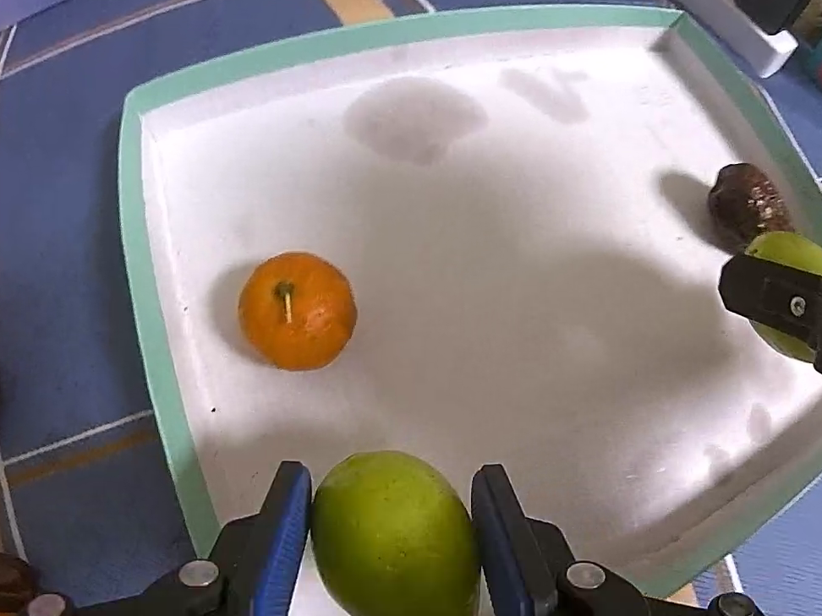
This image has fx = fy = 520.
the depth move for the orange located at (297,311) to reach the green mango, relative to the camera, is closer
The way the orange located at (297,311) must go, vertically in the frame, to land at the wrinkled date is up.
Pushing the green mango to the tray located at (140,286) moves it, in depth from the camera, farther
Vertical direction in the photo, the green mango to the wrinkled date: up.
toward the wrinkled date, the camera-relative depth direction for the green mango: farther
